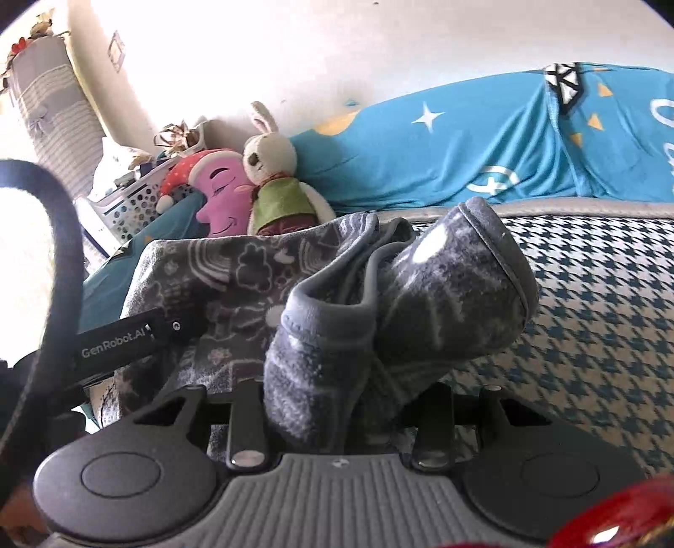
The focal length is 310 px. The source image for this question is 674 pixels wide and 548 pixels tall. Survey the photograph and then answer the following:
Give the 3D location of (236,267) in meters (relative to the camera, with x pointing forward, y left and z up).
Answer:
(0.183, 0.062, 0.014)

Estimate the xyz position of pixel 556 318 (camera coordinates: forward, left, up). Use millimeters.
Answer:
(209, -176, -23)

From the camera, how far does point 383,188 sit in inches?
18.91

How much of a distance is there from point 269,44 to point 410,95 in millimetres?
355

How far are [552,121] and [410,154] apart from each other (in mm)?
215

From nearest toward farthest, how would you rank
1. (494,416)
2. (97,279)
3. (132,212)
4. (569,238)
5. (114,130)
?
1. (494,416)
2. (569,238)
3. (97,279)
4. (132,212)
5. (114,130)

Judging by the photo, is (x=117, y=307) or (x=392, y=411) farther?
(x=117, y=307)

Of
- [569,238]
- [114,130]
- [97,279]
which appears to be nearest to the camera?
[569,238]

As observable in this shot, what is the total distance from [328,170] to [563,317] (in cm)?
44.6

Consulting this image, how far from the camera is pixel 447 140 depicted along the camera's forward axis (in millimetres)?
379

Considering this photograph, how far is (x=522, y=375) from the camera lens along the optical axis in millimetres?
192

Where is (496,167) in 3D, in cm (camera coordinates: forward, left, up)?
(34.8, -20.4, 16.0)

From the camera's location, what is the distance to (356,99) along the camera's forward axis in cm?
50.3

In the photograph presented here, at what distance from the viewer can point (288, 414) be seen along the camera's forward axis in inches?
2.76

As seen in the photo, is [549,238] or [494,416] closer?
[494,416]

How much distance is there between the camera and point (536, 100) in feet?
0.89

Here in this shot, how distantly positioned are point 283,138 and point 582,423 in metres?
0.59

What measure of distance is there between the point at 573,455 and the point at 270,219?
1.618ft

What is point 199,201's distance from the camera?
0.62 m

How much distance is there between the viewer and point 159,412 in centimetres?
7.2

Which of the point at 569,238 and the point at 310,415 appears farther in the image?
the point at 569,238

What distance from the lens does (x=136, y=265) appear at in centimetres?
52.3
